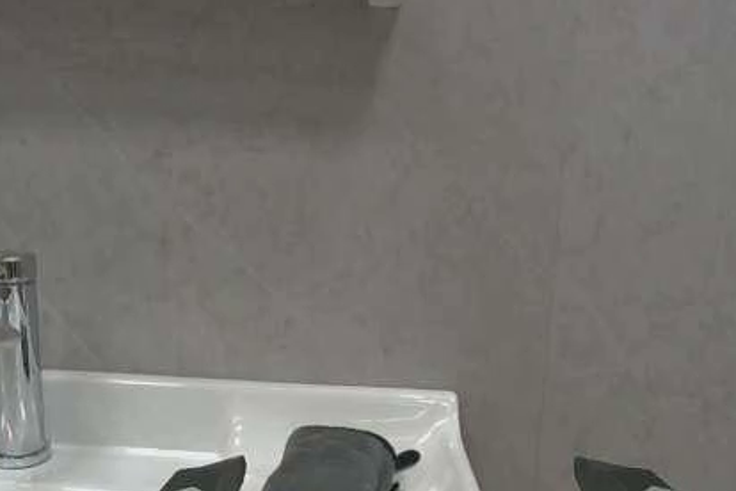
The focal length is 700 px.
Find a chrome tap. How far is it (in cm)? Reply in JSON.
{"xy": [8, 340], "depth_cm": 59.5}
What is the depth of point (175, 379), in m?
0.689
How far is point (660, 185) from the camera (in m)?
0.669
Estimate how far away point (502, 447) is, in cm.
70.8
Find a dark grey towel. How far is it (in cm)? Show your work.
Position in the image: (344, 466)
Opposite edges: (276, 470), (393, 482)
Apparent size = √((393 - 276)² + (482 - 470)²) = 118 px
Real size ≈ 9.4 cm
Distance = focal length · real size / apparent size = 700 · 9.4 / 118 = 55.8 cm
